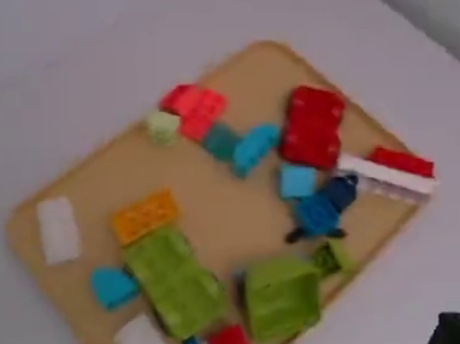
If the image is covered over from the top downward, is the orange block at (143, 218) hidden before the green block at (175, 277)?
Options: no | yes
yes
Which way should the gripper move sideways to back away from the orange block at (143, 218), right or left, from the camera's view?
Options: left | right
right
